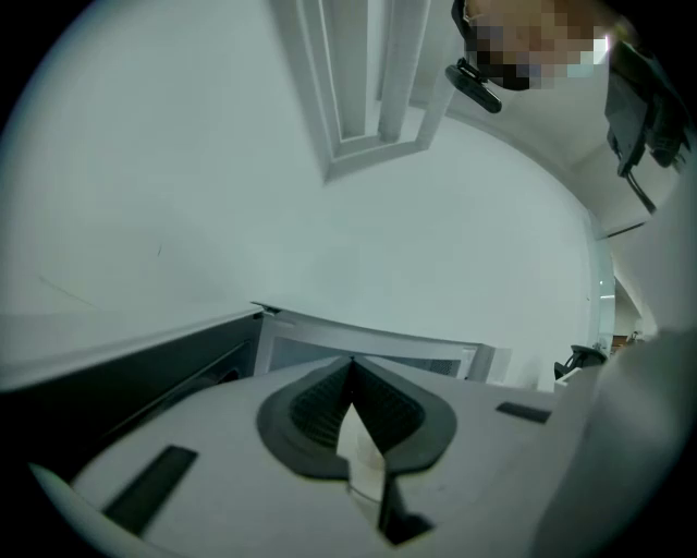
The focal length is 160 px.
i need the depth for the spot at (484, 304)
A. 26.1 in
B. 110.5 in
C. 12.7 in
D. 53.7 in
A
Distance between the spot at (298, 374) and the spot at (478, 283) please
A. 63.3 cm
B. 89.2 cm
B
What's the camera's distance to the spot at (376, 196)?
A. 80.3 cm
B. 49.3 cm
A
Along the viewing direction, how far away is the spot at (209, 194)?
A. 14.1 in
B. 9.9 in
B
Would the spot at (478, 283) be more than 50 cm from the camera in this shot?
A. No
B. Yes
B
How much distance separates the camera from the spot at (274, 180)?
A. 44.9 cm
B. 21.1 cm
A
